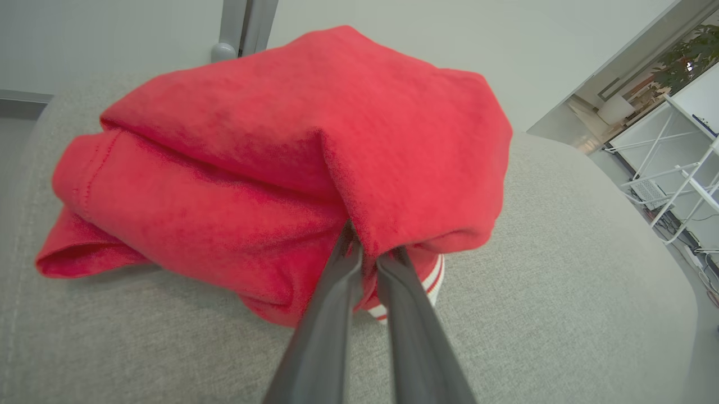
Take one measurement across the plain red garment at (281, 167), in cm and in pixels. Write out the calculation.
True span ~ 14.2 cm
Opposite edges: (252, 310), (309, 33)
Span in pixels = sqrt((309 - 252)**2 + (310 - 33)**2) = 283 px
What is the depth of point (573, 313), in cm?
25.5
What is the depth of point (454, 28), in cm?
57.0
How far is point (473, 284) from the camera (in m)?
0.213
